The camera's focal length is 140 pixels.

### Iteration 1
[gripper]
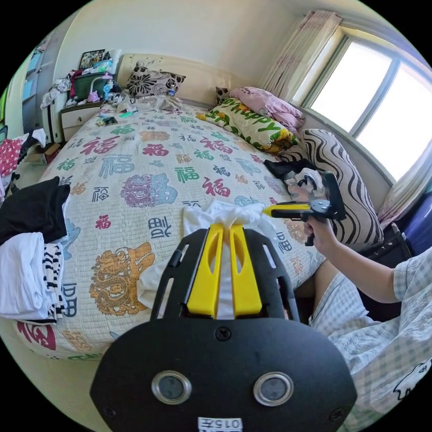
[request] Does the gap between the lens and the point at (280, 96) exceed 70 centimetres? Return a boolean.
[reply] true
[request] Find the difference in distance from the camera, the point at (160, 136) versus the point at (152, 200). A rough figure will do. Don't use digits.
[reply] thirty-one centimetres

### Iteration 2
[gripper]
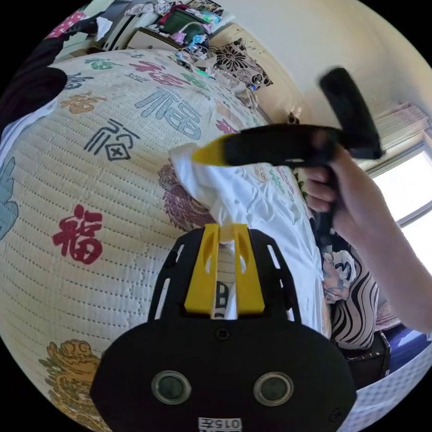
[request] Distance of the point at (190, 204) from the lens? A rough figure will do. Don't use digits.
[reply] nineteen centimetres
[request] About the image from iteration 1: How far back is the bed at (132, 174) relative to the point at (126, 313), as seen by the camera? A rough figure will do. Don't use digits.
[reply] twenty-six centimetres
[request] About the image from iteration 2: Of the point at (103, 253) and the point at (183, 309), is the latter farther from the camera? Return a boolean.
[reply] false
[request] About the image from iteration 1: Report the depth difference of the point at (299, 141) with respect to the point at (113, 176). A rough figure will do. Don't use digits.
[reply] seventy-four centimetres
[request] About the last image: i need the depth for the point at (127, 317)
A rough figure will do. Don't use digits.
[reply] nine centimetres
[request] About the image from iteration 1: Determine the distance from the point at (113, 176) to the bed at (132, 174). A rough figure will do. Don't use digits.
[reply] eight centimetres
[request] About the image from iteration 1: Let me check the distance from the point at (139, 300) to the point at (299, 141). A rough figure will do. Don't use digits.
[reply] one hundred sixty-seven centimetres
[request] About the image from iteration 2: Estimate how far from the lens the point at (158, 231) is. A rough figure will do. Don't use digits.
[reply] fifteen centimetres
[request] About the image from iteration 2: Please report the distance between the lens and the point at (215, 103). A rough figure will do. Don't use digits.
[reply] forty-six centimetres
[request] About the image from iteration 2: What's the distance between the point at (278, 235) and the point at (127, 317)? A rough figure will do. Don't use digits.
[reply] thirty-four centimetres
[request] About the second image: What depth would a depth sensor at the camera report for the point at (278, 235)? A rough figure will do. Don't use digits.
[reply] thirty-three centimetres
